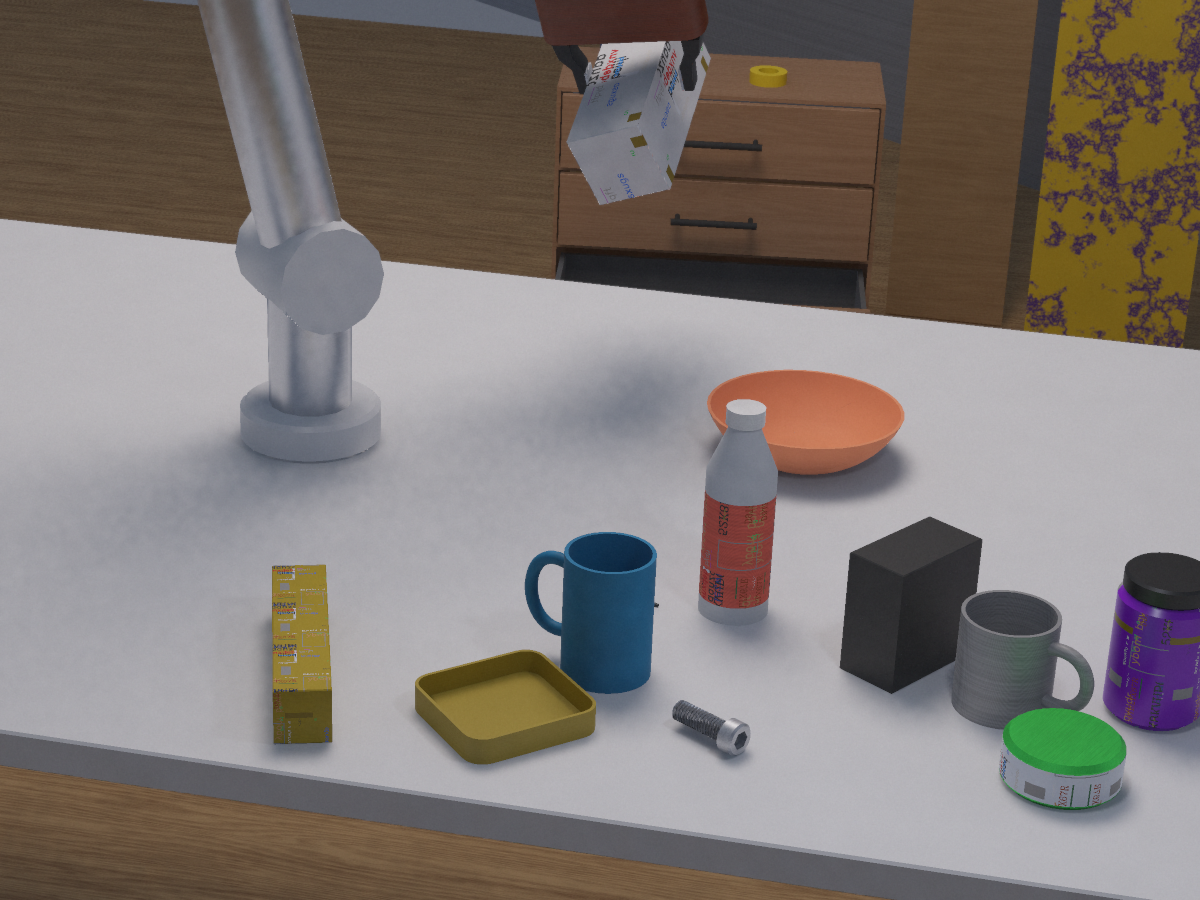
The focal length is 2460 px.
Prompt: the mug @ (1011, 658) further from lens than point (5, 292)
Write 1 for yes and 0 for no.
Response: 0

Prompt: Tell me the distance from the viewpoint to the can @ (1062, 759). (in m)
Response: The distance between the lens and the can @ (1062, 759) is 1.67 m.

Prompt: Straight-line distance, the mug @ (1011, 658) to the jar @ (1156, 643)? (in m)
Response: The real-world distance between the mug @ (1011, 658) and the jar @ (1156, 643) is approximately 0.10 m.

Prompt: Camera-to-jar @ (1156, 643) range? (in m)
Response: From the lens, the jar @ (1156, 643) is about 1.75 m away.

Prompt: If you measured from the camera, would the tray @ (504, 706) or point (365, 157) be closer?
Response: The nearer to the camera, of the tray @ (504, 706) and point (365, 157), is the tray @ (504, 706).

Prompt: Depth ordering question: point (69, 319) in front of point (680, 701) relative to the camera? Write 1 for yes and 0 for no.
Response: 0

